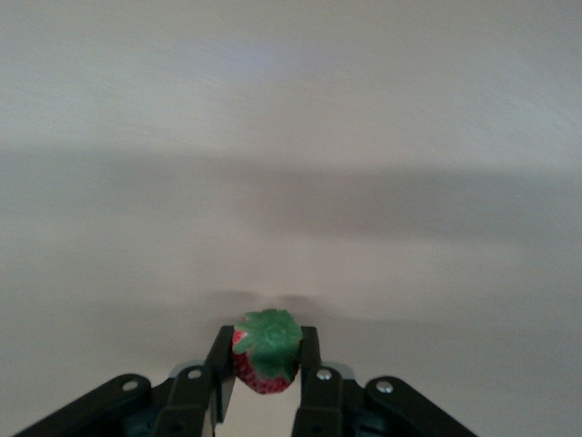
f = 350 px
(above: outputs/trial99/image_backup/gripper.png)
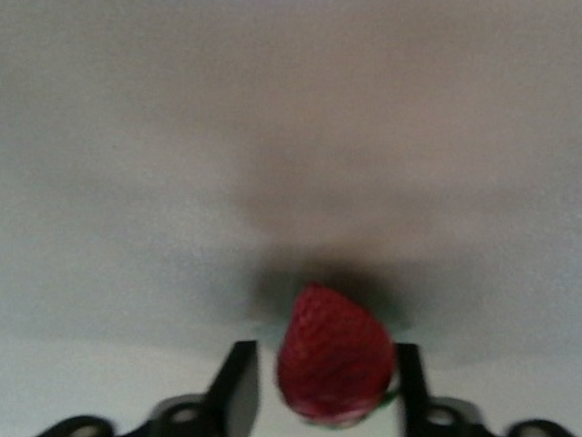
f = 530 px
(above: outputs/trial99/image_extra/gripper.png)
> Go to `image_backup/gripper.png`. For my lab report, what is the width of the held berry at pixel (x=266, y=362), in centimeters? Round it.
Approximately 3 cm.
